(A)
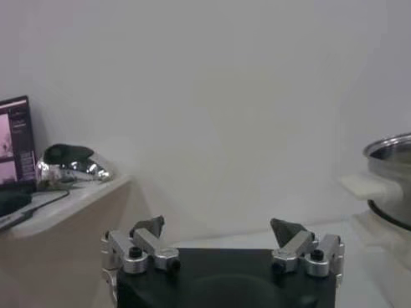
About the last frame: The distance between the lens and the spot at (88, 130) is 0.761 meters.
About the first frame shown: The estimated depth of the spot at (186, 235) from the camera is 0.754 meters.
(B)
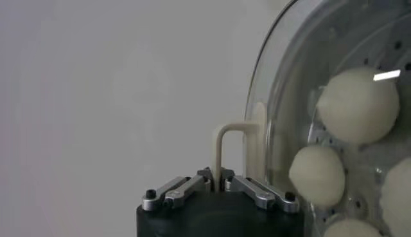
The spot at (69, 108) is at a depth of 0.494 meters.
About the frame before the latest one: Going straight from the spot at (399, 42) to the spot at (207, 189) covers 0.558 meters.
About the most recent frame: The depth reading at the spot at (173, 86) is 0.504 meters.
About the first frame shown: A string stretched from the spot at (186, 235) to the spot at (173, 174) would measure 0.173 meters.
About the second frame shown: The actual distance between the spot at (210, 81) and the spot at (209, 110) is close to 0.069 meters.
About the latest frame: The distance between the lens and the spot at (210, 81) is 0.500 meters.
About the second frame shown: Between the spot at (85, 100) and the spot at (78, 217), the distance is 0.281 meters.
